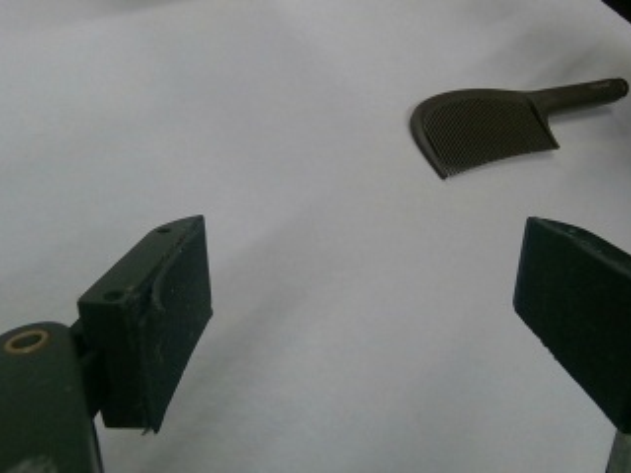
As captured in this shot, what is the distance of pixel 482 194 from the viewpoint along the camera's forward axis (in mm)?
235

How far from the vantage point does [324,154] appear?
0.679ft

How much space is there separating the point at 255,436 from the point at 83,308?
90mm

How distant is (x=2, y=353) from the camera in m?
0.06

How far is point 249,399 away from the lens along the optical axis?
142 mm

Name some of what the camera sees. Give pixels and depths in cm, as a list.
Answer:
- comb (490,123): 26.0 cm

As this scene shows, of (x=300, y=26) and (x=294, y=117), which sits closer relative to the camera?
(x=294, y=117)

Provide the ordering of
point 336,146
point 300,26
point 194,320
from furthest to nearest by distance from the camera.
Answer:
point 300,26, point 336,146, point 194,320

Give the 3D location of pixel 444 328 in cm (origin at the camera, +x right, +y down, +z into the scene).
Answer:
(5.6, 4.0, 18.4)

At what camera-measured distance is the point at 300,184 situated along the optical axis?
0.19 metres

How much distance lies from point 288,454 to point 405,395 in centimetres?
5.0

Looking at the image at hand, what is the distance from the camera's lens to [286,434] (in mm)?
140

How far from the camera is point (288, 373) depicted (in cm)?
15.0

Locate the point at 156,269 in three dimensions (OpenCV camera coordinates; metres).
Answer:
(-0.028, 0.006, 0.075)

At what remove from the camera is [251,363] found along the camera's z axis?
14.7 centimetres

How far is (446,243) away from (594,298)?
0.13m

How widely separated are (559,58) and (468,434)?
0.33m

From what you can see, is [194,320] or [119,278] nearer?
[119,278]
